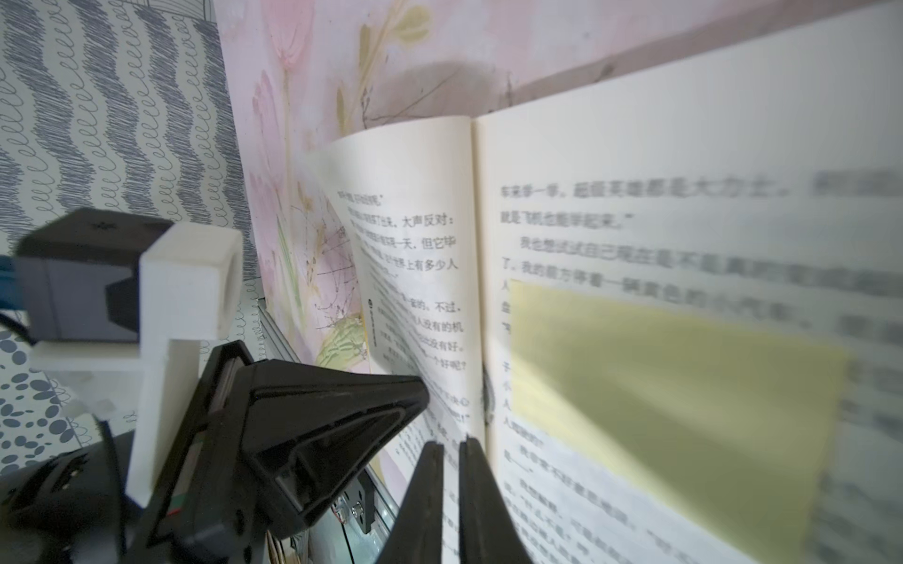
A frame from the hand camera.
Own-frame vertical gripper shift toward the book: up
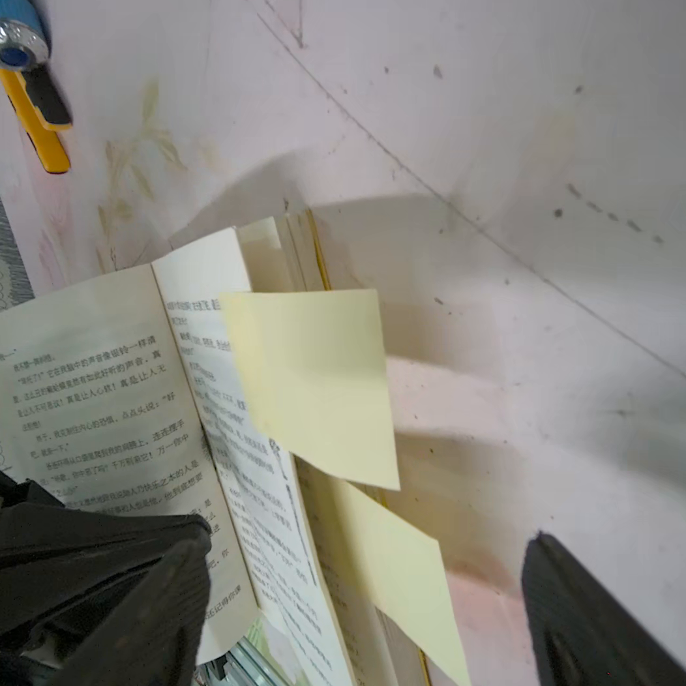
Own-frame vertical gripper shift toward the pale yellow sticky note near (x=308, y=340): up
